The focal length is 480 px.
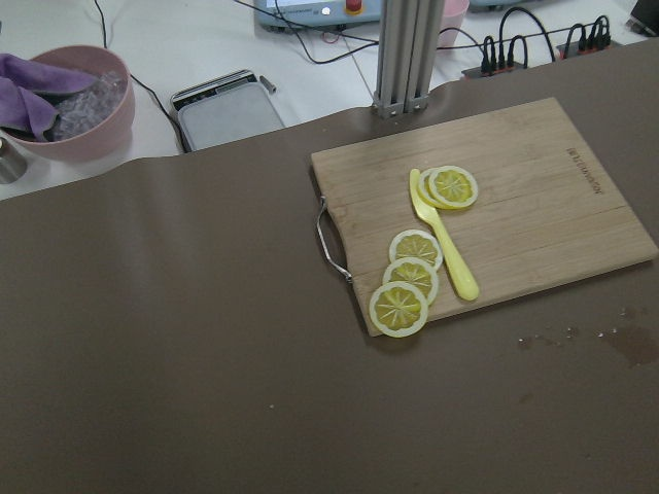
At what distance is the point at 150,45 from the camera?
86.3 cm

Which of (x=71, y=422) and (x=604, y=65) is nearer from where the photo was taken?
(x=71, y=422)

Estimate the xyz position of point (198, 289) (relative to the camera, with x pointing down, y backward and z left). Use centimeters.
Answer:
(4.4, -52.8, 14.5)

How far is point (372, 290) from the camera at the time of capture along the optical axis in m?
0.501

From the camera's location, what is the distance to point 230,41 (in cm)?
86.1

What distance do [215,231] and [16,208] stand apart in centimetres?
25.1

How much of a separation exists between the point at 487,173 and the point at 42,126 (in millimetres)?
580

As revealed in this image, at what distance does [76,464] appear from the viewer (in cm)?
45.1

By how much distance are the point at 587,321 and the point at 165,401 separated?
0.438 meters

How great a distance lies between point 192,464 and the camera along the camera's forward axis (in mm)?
448

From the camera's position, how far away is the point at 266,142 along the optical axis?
61.6 cm

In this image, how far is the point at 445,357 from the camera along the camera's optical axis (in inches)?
19.11

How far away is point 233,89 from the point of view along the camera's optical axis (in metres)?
0.760

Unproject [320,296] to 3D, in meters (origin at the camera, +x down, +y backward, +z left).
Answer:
(0.051, -0.519, 0.010)

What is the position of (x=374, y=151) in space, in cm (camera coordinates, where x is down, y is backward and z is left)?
(-11.9, -58.2, -5.4)

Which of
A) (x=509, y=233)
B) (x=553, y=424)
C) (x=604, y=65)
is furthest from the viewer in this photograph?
(x=604, y=65)

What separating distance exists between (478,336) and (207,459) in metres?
0.292

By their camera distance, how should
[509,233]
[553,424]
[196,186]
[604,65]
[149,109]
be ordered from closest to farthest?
[553,424] < [509,233] < [196,186] < [604,65] < [149,109]

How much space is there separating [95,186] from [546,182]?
0.543m

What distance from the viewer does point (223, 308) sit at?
517 millimetres

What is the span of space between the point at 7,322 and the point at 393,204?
44.4 cm

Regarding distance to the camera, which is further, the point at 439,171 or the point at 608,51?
the point at 608,51
